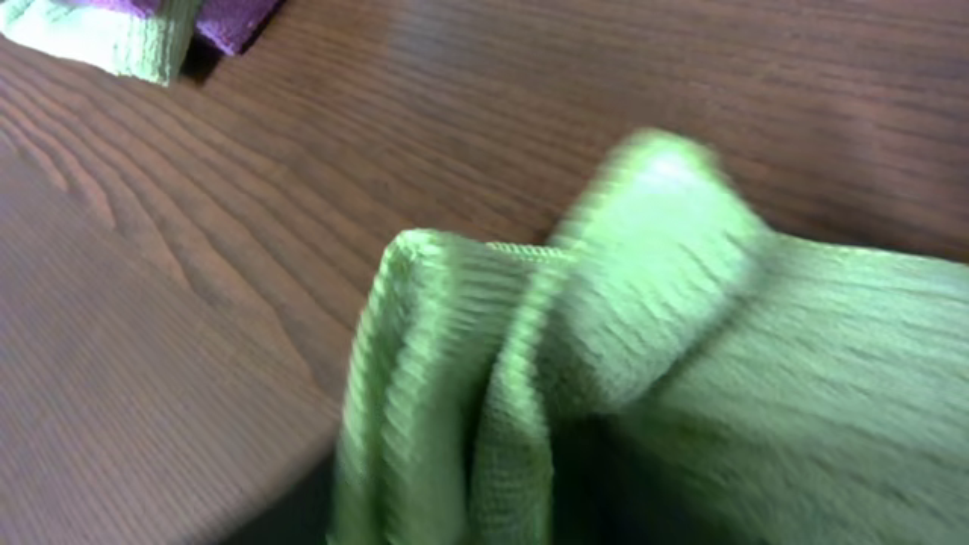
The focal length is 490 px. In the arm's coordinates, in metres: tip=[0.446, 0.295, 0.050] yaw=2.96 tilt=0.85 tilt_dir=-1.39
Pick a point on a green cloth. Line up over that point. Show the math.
Green cloth: pixel (677, 379)
Spot straight below the gripper: (500, 450)
Error right in the image: about 0.036 m
Error up in the image: about 0.018 m
Image right, in the arm's axes = (cos(yaw), sin(yaw)) = (cos(2.96), sin(2.96)) = (-0.984, 0.181)
Image up, in the arm's axes = (-sin(yaw), cos(yaw)) = (-0.181, -0.984)
Move = error right * image right + error up * image up = 0.036 * (-0.984, 0.181) + 0.018 * (-0.181, -0.984) = (-0.039, -0.011) m
New position = tip + move = (0.446, 0.295) + (-0.039, -0.011) = (0.407, 0.284) m
Length of the move = sqrt((-0.039)^2 + (-0.011)^2) = 0.041 m
Already lined up (within 0.02 m)? 0.041 >= 0.02, so no
